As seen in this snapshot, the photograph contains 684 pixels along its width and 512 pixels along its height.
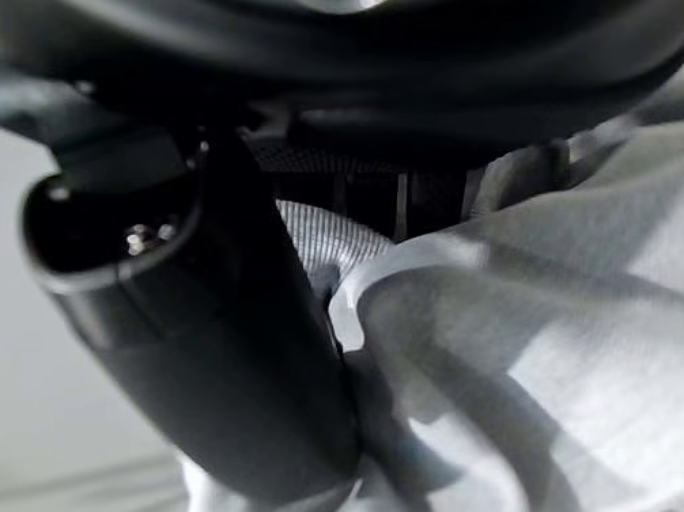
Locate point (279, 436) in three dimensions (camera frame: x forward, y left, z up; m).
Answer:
(0.071, 0.011, -0.032)

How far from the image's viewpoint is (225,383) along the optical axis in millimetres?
69

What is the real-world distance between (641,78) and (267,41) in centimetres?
6.9

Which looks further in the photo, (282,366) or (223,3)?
(282,366)

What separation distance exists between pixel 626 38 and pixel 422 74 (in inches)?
1.36

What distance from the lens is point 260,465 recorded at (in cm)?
7.2

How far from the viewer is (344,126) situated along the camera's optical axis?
71mm

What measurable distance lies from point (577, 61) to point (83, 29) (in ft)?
0.23

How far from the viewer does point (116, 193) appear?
0.204 feet

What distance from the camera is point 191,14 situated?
0.05 meters

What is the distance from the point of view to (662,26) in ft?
0.23

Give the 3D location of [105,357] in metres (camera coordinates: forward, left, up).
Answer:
(0.066, 0.039, -0.017)

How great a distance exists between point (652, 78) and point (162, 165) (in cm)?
8.9

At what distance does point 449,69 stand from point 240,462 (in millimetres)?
73

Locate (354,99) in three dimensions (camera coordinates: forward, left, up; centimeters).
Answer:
(6.5, -0.2, 2.4)

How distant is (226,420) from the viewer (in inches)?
2.75

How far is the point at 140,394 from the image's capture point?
70 millimetres

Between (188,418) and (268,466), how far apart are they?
0.02 m

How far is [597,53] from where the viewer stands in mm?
68
